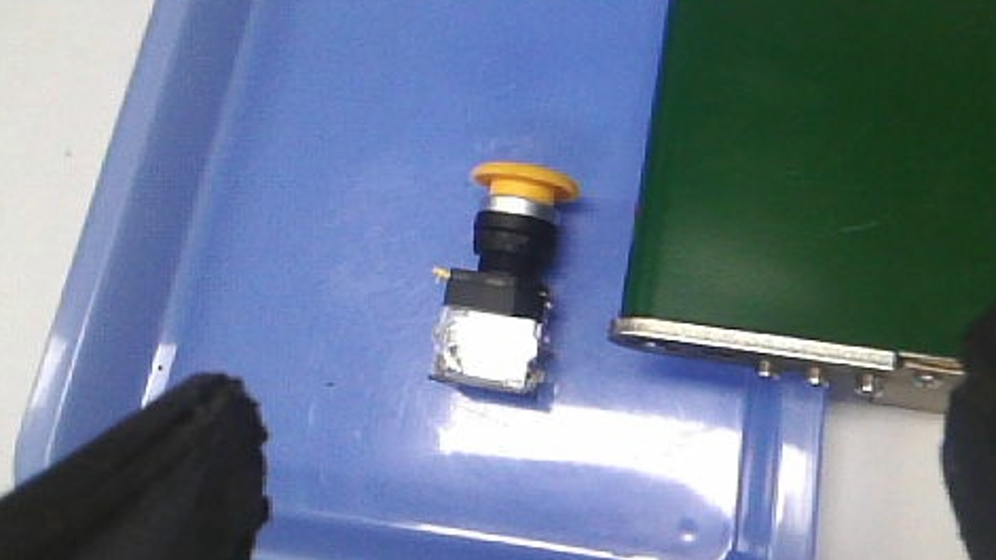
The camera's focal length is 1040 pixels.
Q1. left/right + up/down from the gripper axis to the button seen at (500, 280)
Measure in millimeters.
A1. 30 to the left, 74 down

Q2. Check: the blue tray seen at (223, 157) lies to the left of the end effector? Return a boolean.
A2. True

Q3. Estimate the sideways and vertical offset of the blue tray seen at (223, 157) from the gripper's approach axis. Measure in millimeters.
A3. 140 to the left, 53 down

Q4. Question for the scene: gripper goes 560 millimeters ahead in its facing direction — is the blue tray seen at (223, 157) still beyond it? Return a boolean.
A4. False

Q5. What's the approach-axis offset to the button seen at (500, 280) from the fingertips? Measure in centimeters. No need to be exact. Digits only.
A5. 22

